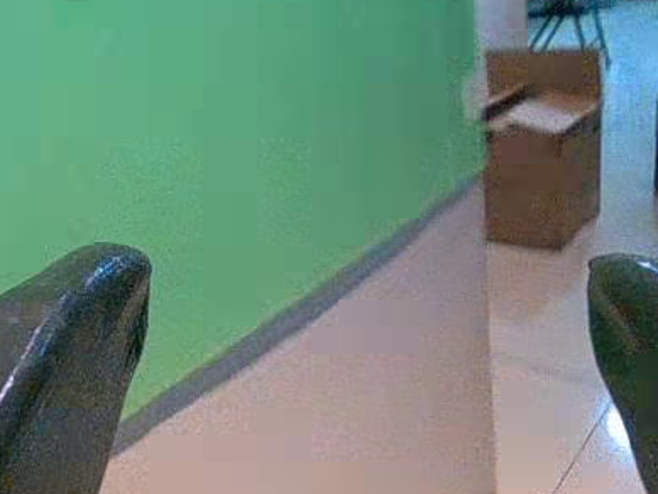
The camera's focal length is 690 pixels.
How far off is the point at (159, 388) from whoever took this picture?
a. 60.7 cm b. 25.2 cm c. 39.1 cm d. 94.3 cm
c
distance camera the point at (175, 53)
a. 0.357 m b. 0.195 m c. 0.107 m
a
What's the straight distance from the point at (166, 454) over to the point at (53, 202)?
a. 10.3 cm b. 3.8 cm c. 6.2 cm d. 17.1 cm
d
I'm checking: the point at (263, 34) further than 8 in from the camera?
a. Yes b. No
a
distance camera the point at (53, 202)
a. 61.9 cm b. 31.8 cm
b
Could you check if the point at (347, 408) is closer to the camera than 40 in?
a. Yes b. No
a
